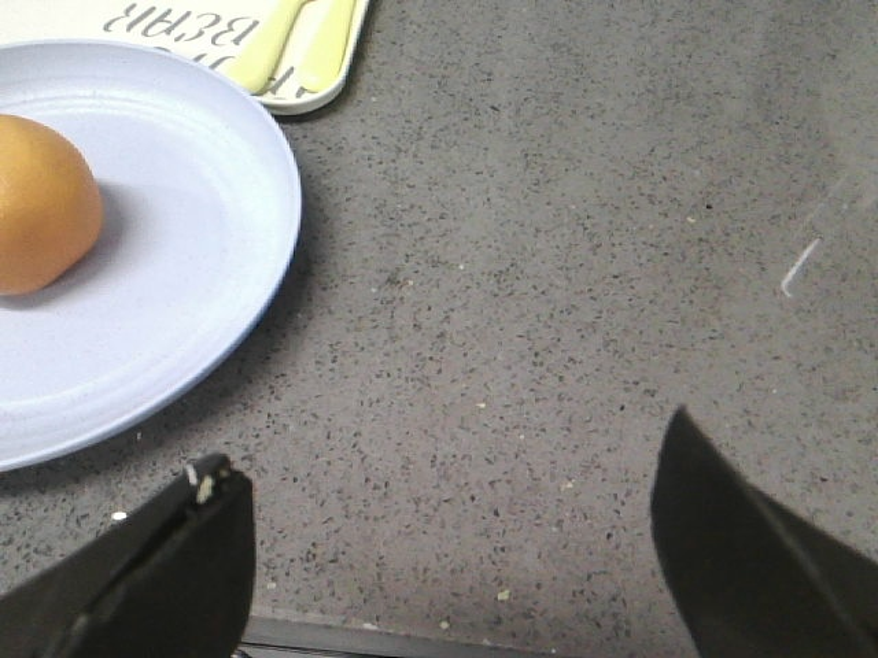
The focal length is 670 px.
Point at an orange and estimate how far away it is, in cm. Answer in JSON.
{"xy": [41, 206], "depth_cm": 25.4}
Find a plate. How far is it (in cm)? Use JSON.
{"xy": [166, 274], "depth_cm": 30.0}
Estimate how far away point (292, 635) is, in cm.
22.8
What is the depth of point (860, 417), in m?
0.283
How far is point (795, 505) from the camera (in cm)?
26.0
